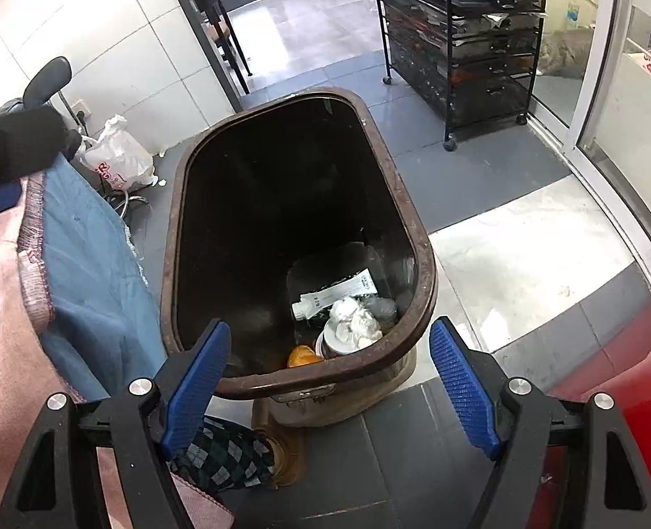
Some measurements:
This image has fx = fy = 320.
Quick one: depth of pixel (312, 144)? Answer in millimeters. 376 mm
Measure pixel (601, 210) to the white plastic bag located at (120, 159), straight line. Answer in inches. 66.8 in
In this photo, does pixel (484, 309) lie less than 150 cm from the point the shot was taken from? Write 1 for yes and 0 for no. 1
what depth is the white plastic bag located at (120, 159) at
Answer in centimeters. 103.8 cm
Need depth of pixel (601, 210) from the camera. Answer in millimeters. 677 mm
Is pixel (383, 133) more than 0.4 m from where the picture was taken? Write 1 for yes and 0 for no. 1
